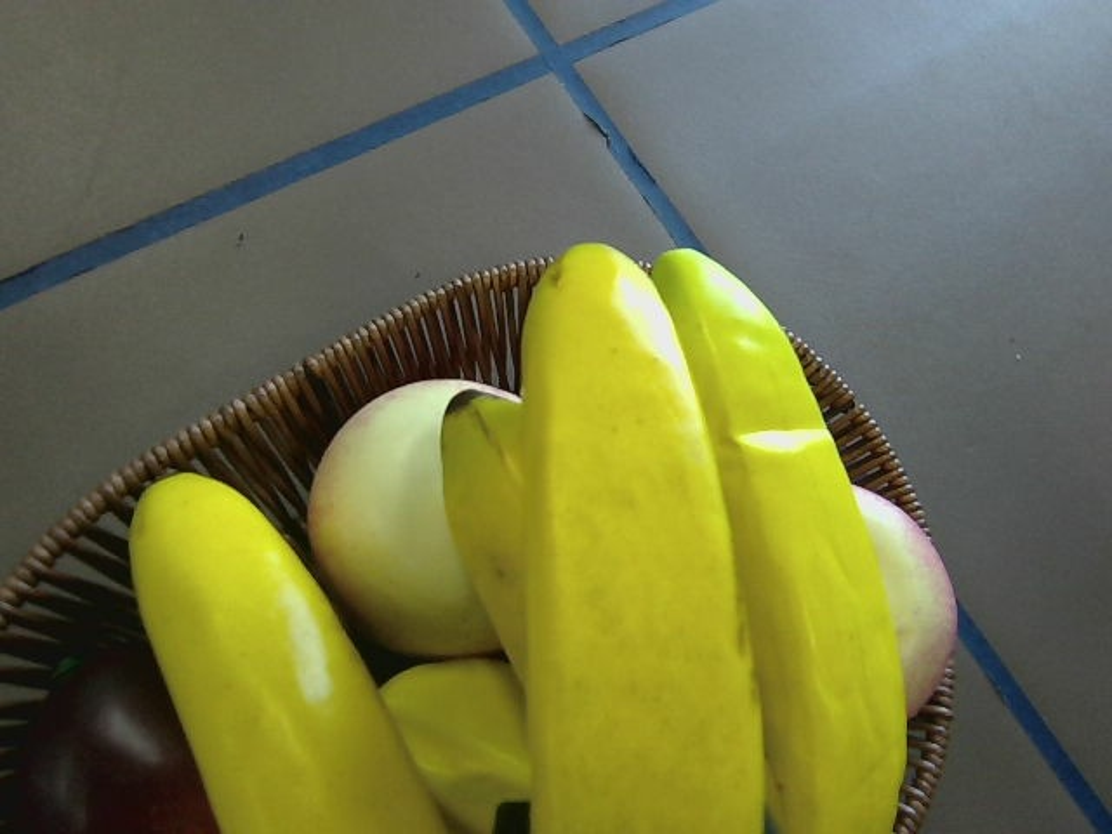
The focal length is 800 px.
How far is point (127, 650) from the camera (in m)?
0.209
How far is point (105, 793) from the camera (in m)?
0.187
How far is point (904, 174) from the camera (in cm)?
38.4
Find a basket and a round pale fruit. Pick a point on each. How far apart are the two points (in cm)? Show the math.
Basket: pixel (66, 600), depth ≈ 21.5 cm
Round pale fruit: pixel (379, 534), depth ≈ 20.4 cm
Offset across the image ≈ 8.9 cm
Depth offset = 21.5 - 20.4 = 1.1 cm
Distance = √(offset across the image² + depth offset²) = √(8.9² + 1.1²) = 9.0 cm
